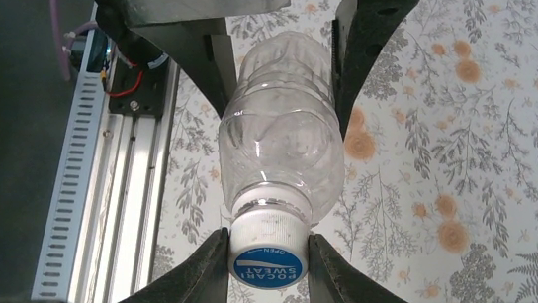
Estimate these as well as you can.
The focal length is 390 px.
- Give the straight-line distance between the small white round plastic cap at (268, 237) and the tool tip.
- 17 mm
